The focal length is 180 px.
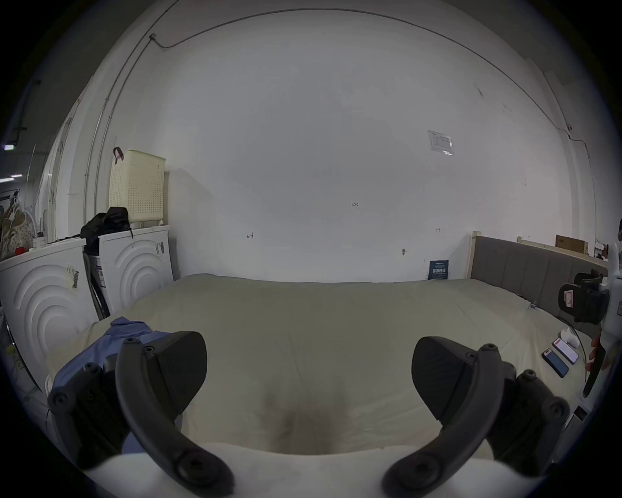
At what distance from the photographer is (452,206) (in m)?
1.03

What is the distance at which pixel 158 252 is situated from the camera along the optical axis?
912mm

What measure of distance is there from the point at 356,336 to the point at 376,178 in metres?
0.90

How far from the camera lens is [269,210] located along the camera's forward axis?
107.3 centimetres

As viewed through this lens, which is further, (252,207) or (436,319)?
(252,207)

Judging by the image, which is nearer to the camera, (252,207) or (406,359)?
(406,359)

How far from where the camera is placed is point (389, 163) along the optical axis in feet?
3.28

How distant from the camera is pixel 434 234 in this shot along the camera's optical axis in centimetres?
106.3

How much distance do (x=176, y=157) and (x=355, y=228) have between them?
1.40m

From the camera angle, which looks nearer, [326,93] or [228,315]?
[228,315]

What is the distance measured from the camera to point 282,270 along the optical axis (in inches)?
44.39

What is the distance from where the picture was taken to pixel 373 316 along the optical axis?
2.132ft

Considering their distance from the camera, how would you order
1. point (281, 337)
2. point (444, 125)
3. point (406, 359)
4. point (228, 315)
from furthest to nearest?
point (444, 125), point (228, 315), point (281, 337), point (406, 359)

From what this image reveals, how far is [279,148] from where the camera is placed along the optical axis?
3.294 feet

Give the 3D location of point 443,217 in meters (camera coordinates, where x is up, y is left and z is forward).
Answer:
(0.221, -0.911, 1.042)

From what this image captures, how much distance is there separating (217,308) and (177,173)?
3.509 feet

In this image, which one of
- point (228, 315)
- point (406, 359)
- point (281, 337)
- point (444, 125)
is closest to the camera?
point (406, 359)

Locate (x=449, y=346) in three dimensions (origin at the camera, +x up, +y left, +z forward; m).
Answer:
(-0.042, -0.060, 0.058)

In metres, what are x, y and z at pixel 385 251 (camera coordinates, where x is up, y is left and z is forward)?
(-0.008, -0.461, 1.091)

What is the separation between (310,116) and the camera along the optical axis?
0.96 m

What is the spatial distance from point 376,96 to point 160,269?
183.5 cm

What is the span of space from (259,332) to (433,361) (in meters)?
0.57

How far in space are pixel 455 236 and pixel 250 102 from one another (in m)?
1.72
